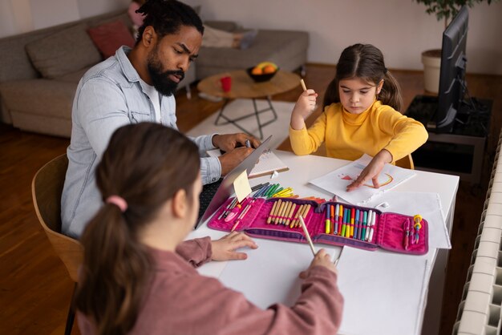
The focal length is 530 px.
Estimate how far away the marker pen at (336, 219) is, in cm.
144.1
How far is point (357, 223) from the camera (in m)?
1.42
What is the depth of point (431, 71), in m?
4.75
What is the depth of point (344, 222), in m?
1.43
